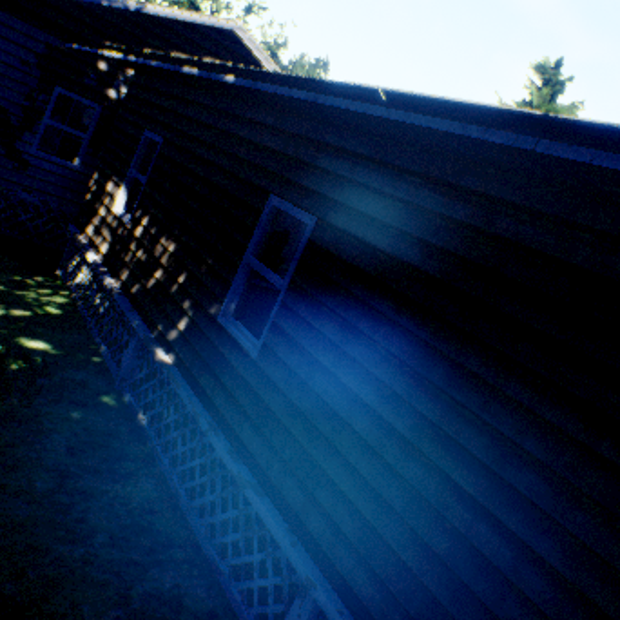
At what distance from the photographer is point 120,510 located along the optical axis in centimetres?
628

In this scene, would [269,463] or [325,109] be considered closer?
[325,109]

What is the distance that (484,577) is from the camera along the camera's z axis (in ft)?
11.9

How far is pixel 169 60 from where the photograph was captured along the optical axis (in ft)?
21.2

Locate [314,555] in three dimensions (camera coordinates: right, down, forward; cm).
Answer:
(5, 198, 483)

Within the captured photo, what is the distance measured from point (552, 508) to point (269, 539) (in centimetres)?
291

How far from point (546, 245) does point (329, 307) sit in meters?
2.19

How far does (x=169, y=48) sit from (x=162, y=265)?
25.5 ft

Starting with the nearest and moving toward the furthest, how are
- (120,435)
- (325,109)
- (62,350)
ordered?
(325,109), (120,435), (62,350)

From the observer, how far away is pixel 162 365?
754 centimetres

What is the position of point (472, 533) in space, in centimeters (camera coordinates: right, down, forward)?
(105, 143, 374)

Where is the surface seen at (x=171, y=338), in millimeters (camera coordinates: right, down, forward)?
(-1785, 348, 7767)

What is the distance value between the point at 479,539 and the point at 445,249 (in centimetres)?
206

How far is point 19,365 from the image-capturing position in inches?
326

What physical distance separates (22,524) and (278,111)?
504 cm

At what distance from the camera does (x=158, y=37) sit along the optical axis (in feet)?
44.5

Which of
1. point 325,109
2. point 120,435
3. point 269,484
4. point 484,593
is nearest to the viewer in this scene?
point 484,593

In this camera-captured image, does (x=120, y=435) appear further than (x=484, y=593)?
Yes

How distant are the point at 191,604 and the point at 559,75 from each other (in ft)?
86.9

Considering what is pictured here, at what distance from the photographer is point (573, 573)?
10.5 ft

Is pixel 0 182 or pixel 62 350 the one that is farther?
pixel 0 182

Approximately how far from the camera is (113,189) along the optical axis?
11129 mm

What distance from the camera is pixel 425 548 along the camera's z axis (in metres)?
4.00
